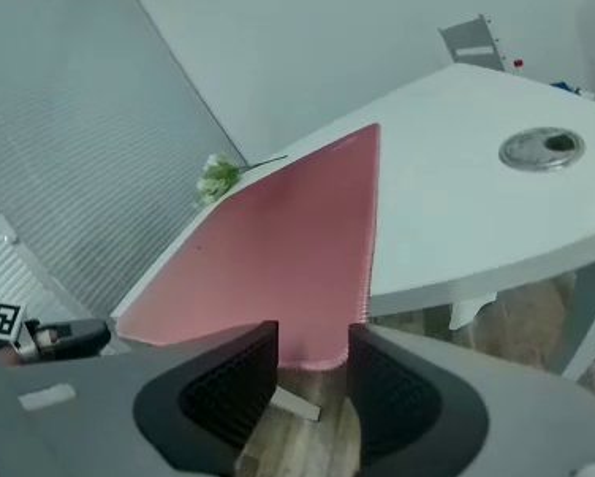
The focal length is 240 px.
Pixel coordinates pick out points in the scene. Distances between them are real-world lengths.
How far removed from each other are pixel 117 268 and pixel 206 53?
1.09 meters

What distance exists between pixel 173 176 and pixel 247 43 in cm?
74.2

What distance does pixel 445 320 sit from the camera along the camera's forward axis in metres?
0.70

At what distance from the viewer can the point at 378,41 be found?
0.81m

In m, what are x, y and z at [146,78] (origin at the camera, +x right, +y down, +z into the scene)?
(-0.706, -0.696, 0.852)

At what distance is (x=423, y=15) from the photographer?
0.67 m

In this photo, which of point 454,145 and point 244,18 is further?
point 244,18

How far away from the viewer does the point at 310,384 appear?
834mm

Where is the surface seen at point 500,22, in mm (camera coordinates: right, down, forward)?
(860, -910, 554)

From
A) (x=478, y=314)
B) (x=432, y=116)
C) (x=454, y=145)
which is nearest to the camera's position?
(x=454, y=145)

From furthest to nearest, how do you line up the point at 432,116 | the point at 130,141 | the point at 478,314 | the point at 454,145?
the point at 130,141
the point at 478,314
the point at 432,116
the point at 454,145

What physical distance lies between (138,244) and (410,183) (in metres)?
0.86

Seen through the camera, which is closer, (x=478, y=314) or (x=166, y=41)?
(x=478, y=314)

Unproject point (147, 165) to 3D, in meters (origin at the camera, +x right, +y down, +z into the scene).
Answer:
(-0.587, -0.268, 0.830)

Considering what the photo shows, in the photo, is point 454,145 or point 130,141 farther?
point 130,141

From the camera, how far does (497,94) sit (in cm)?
18.6

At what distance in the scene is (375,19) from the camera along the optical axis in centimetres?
75.1

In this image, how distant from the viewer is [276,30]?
0.89 metres

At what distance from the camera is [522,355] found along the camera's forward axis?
45.2cm

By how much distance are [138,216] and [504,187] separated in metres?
0.95

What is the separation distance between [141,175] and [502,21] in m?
1.63

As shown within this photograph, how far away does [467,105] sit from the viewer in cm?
21.1

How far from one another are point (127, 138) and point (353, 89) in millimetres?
1008
